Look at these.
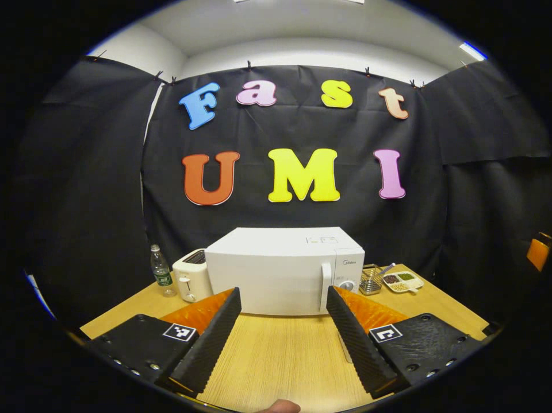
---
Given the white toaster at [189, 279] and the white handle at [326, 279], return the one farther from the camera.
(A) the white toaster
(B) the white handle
(A) the white toaster
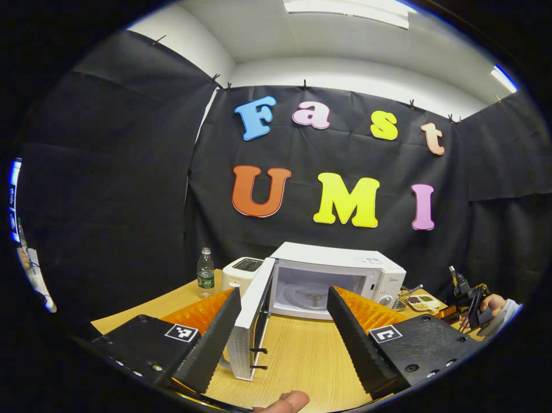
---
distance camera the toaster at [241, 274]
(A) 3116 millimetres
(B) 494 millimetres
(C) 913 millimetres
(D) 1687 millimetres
(B) 494 millimetres
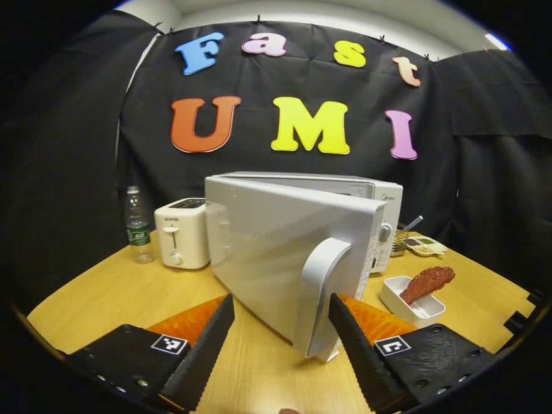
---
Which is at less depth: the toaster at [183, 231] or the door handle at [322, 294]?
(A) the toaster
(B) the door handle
(B) the door handle
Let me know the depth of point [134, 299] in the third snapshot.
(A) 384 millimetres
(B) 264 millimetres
(B) 264 millimetres
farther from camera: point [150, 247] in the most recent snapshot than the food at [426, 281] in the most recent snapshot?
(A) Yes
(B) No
(A) Yes
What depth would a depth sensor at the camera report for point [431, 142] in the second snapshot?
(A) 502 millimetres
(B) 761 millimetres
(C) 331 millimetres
(B) 761 millimetres
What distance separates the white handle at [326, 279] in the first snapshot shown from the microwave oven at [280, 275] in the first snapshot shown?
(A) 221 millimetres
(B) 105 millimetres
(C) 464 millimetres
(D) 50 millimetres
(B) 105 millimetres
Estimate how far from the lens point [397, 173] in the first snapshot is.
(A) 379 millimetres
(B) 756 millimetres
(B) 756 millimetres
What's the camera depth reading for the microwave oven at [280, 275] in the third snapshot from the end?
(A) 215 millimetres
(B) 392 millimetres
(B) 392 millimetres
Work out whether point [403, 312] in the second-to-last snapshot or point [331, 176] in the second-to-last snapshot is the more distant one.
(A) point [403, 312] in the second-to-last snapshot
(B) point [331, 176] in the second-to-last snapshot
(B) point [331, 176] in the second-to-last snapshot
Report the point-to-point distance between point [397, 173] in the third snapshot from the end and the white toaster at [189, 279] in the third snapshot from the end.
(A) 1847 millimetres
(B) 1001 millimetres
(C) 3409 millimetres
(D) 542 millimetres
(B) 1001 millimetres
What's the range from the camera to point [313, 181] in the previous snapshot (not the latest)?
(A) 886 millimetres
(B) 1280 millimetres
(A) 886 millimetres
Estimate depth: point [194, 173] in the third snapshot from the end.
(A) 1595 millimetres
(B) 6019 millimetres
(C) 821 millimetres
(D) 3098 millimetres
(C) 821 millimetres
